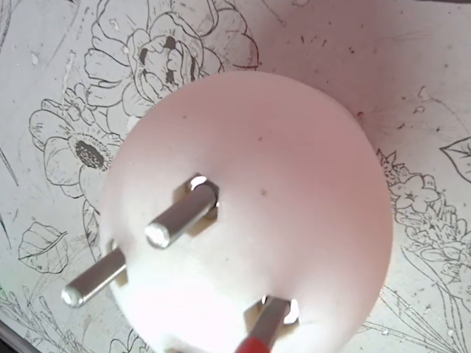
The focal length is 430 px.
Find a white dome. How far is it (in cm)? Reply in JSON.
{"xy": [255, 186], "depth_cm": 12.8}
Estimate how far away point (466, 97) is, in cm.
19.5
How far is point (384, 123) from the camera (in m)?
0.211
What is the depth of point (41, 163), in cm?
30.0
